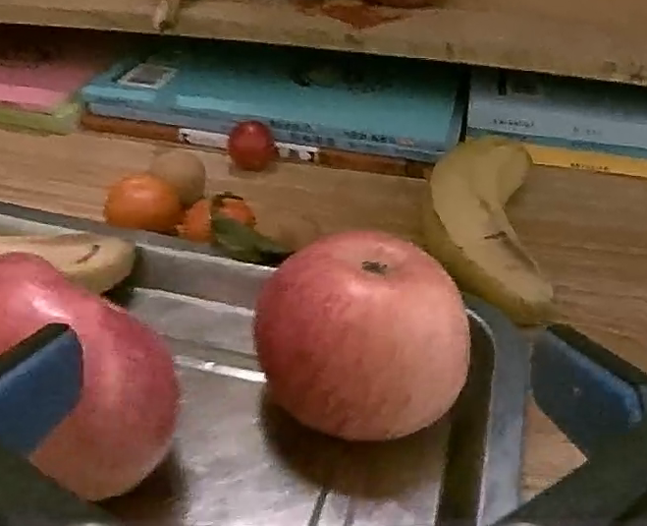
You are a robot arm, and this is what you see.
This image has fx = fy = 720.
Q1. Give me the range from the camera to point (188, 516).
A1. About 7.7 in from the camera.

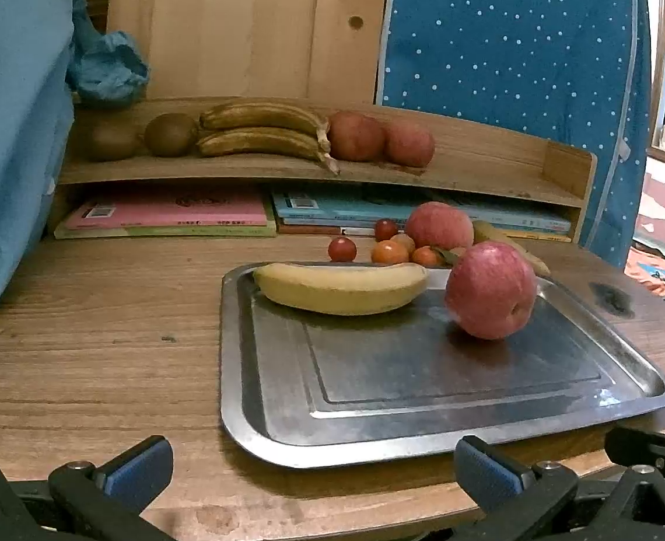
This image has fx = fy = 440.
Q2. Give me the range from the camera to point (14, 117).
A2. About 9.9 in from the camera.

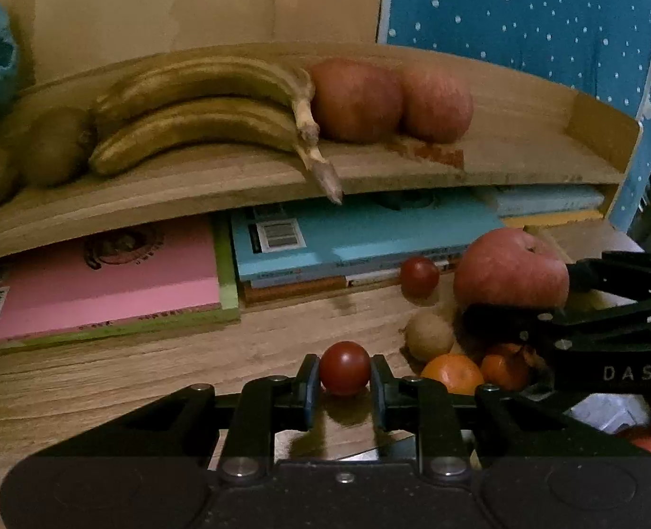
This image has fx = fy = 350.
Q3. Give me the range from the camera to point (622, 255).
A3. About 6.4 in from the camera.

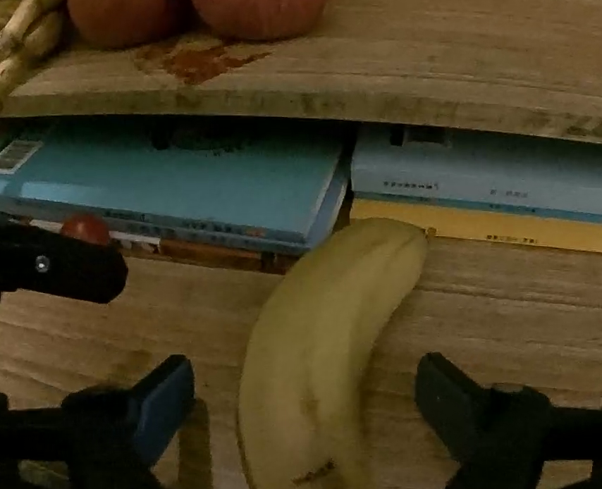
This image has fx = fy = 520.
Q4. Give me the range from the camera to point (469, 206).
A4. About 8.4 in from the camera.

